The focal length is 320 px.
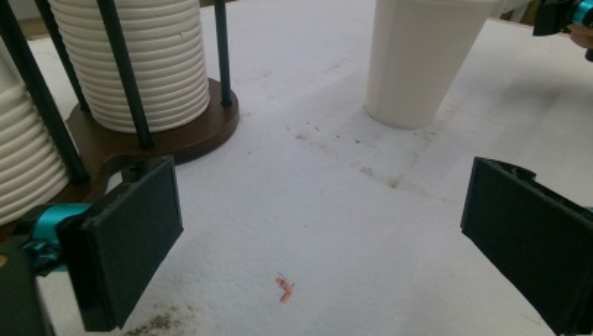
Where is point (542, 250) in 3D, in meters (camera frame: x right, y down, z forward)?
(0.052, 0.017, 0.067)

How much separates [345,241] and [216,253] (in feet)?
0.20

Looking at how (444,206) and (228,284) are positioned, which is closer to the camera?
(228,284)

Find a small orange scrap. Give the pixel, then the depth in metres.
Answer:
(285, 288), 0.133 metres

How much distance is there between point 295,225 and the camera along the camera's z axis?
158 millimetres

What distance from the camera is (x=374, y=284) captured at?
0.450 feet

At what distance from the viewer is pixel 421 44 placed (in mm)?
193

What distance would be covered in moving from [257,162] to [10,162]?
0.376 feet

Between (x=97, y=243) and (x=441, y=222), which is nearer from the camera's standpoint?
(x=97, y=243)

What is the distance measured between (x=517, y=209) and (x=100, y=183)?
0.18 m

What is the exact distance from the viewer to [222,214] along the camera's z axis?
0.16 metres

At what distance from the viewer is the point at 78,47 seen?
159 mm

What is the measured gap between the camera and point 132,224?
0.232 feet

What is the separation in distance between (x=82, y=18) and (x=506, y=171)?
18.3 centimetres

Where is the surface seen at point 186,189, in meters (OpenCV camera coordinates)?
(-0.060, 0.012, 0.172)

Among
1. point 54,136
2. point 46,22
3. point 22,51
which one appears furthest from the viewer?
point 46,22

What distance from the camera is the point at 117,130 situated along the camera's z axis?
0.19 m

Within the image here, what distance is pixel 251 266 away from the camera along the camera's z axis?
0.14 m
